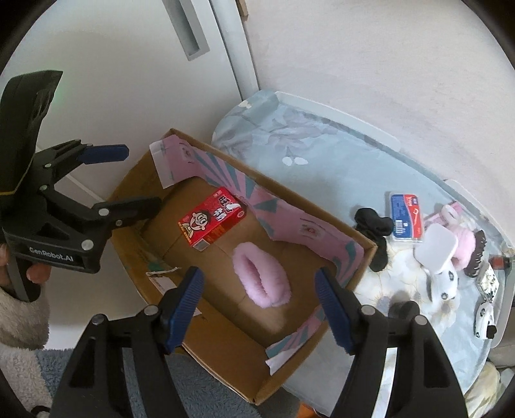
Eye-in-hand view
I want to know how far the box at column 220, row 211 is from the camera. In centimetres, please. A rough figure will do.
26 cm
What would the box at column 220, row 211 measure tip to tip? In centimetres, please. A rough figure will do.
8 cm
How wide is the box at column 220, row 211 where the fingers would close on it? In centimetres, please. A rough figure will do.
5 cm
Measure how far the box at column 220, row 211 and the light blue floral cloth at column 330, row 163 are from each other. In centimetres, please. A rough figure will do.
18 cm
